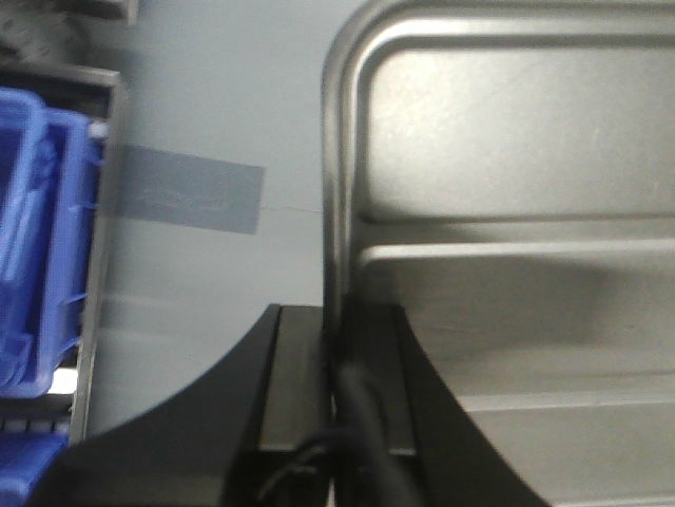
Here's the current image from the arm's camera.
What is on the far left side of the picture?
There are blue plastic containers that look like bins or trays.
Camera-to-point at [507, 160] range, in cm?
~11.9 cm
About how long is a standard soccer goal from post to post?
A standard full-size soccer goal is about 7.32 metres wide between the posts.
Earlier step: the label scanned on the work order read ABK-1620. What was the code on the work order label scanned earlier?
It was ABK-1620.
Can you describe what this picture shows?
A dark gripper points at the rim of a metal tray-like object on a pale grey surface, with blue plastic containers off to one side.
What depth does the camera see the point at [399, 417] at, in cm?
~7.4 cm
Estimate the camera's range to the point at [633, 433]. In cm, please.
~15.9 cm
